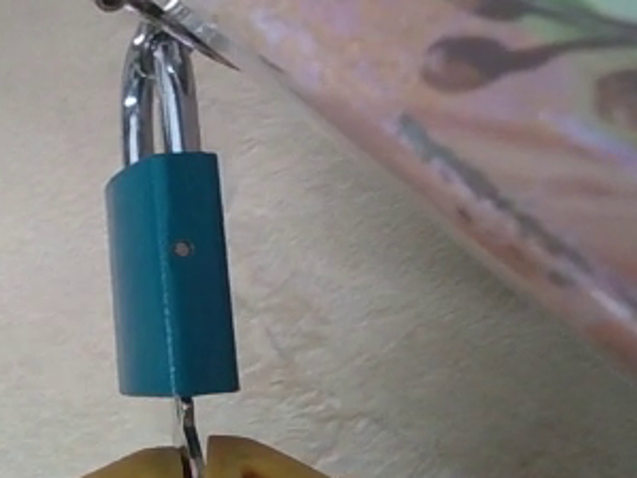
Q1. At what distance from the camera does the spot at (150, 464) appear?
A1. The spot at (150, 464) sits about 0.086 meters away.

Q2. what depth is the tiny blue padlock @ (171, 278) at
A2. It's 0.079 meters away.

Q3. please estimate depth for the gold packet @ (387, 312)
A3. I don't see any gold packet in this image.

